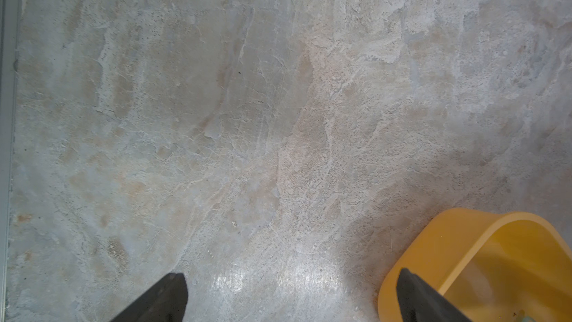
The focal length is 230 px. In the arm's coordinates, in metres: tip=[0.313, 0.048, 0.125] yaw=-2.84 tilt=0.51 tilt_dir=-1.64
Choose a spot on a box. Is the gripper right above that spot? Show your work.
Box: pixel (436, 245)
Going straight down, the gripper lands at: (269, 209)
Error right in the picture ≈ 0.137 m
Error up in the picture ≈ -0.026 m
Picture right, in the arm's axes = (cos(yaw), sin(yaw)) = (cos(-2.84), sin(-2.84)) = (-0.955, -0.297)
Picture up, in the arm's axes = (-sin(yaw), cos(yaw)) = (0.297, -0.955)
Move = error right · picture right + error up · picture up = 0.137 · (-0.955, -0.297) + (-0.026) · (0.297, -0.955) = (-0.139, -0.016) m
Goal = tip + move = (0.313, 0.048) + (-0.139, -0.016) = (0.174, 0.032) m
Length of the move = √((-0.139)² + (-0.016)²) = 0.140 m
Lined up (within 0.02 m)? 0.140 ≥ 0.02, so no
